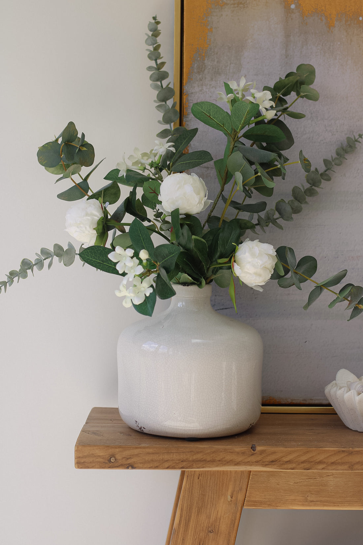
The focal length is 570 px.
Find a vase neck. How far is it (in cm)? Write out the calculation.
Position in the image: (191, 297)
Endpoints: (171, 298), (210, 297)
Apparent span = sqrt((210 - 171)^2 + (298 - 297)^2) = 39 px
Actual span ≈ 6.4 cm
Distance from the camera = focal length * actual span / apparent span = 570 * 6.4 / 39 = 93.5 cm
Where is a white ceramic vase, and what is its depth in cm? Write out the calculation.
Position in the image: (189, 370)
Endpoints: (118, 367), (260, 374)
Apparent span = sqrt((260 - 118)^2 + (374 - 367)^2) = 142 px
Actual span ≈ 22.0 cm
Distance from the camera = focal length * actual span / apparent span = 570 * 22.0 / 142 = 88.3 cm
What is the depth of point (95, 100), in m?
1.101
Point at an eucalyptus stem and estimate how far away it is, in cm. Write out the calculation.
Position in the image: (314, 281)
Endpoints: (280, 262), (349, 301)
Apparent span = sqrt((349 - 280)^2 + (301 - 262)^2) = 79 px
Actual span ≈ 12.7 cm
Distance from the camera = focal length * actual span / apparent span = 570 * 12.7 / 79 = 91.6 cm
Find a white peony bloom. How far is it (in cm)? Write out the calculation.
Position in the image: (254, 263)
Endpoints: (253, 289), (255, 240)
Apparent span = sqrt((255 - 253)^2 + (289 - 240)^2) = 49 px
Actual span ≈ 7.0 cm
Distance from the camera = focal length * actual span / apparent span = 570 * 7.0 / 49 = 81.4 cm
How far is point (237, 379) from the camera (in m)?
0.886
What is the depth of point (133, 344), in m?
0.896
